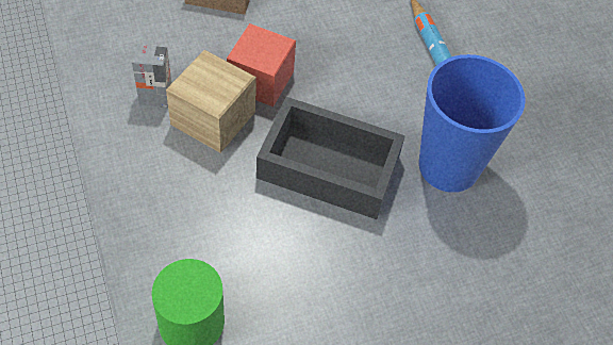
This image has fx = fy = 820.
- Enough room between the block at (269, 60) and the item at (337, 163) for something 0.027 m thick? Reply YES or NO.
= NO
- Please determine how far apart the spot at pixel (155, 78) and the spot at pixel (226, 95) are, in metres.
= 0.060
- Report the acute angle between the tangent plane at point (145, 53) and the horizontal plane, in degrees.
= 0
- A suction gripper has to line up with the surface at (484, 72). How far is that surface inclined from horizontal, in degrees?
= 84
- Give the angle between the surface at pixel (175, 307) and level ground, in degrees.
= 0
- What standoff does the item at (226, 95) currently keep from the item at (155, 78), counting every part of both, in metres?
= 0.012
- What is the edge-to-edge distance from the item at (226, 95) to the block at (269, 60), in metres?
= 0.007
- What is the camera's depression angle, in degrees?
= 58
